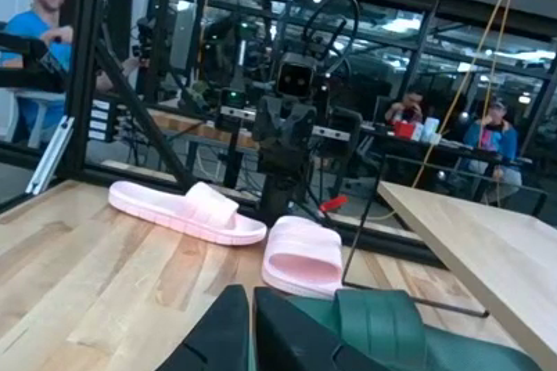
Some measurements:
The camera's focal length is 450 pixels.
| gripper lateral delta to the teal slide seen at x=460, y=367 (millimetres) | right 207 |
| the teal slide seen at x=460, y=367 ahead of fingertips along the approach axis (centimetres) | 24 |
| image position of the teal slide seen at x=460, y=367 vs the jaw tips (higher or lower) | lower |
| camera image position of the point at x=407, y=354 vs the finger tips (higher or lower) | lower |
